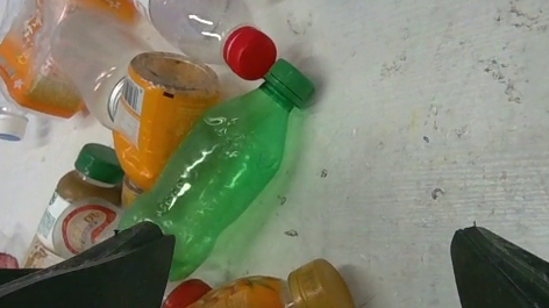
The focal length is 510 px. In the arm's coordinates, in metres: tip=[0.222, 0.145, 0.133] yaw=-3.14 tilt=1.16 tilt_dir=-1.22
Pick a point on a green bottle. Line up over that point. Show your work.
Green bottle: pixel (226, 162)
Spot straight below the gripper: (476, 242)
Offset right in the image ≈ -0.134 m
Offset up in the image ≈ 0.049 m
Image right, in the arm's axes = (cos(yaw), sin(yaw)) = (cos(-3.14), sin(-3.14)) = (-1.000, -0.002)
Image up, in the arm's axes = (-sin(yaw), cos(yaw)) = (0.002, -1.000)
Move = offset right · image right + offset up · image up = -0.134 · (-1.000, -0.002) + 0.049 · (0.002, -1.000) = (0.134, -0.049) m
Goal = tip + move = (0.222, 0.145) + (0.134, -0.049) = (0.356, 0.096) m
Distance to move = √(0.134² + (-0.049)²) = 0.143 m
Already lined up (within 0.02 m)? 0.143 ≥ 0.02, so no
